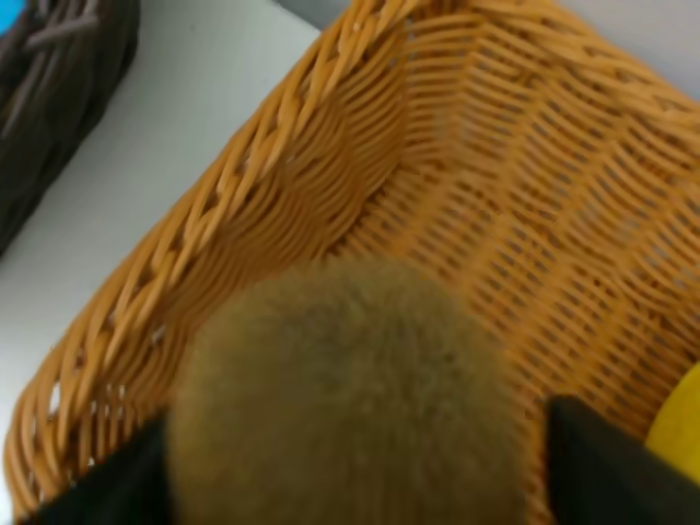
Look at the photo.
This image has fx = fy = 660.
(1) Check which of the point at (206, 57) and the point at (89, 343) is farther from the camera.
Solution: point at (206, 57)
(2) Is the point at (158, 191) more than 5 in from where the picture was taken?
Solution: yes
(3) Next: the point at (149, 403) or the point at (257, 57), which is closer to the camera?
Solution: point at (149, 403)
